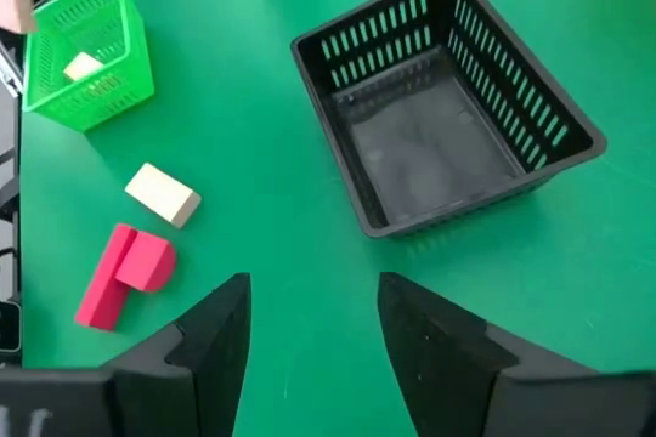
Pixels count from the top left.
1. If you cut the picture in two and binned the half without the red block at (123,273), which half, right or left, did you bin?
Right
2. When laying out callouts, which side of the tan block at (163,193), left or right, is nearer the gripper?
Right
3. If I rotate the picture 270 degrees clockwise, is the gripper below or above the red block at (123,273)?
Above
